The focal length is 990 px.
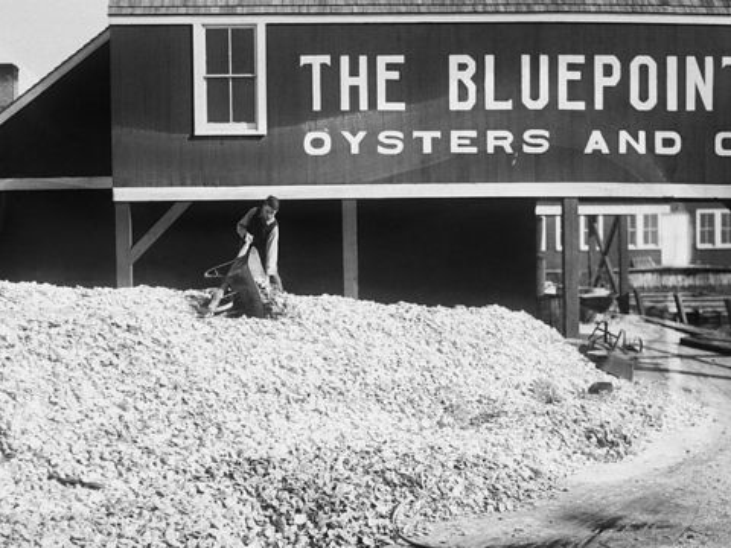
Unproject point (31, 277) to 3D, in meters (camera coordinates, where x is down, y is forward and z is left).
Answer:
(0.08, 20.60, 7.02)

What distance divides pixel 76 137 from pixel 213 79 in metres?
3.66

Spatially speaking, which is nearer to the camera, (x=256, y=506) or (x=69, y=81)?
(x=256, y=506)

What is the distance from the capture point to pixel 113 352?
1229 cm

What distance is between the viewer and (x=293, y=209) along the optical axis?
20452 millimetres

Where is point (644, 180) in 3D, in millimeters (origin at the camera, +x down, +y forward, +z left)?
(-1810, 19115, -5400)

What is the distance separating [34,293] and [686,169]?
1233 centimetres

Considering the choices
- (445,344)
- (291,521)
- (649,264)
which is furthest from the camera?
(649,264)

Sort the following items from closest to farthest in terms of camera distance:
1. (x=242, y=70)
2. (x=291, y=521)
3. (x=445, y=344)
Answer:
(x=291, y=521)
(x=445, y=344)
(x=242, y=70)

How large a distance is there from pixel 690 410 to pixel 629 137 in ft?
19.1

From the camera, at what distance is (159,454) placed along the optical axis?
10.1 m

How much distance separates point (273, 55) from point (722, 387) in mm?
10360

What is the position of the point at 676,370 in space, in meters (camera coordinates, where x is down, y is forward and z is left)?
(1.90, 19.45, -6.12)

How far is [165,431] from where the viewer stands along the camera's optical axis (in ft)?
35.0

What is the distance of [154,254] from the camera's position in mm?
20525

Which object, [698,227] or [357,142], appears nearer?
[357,142]

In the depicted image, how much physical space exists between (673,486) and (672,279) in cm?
3150

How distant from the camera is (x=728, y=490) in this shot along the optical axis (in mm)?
10980

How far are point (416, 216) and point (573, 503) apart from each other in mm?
10960

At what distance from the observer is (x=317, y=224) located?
20583mm

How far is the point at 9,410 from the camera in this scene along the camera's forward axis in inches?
401

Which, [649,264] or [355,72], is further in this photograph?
[649,264]

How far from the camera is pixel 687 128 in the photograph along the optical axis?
1922 centimetres
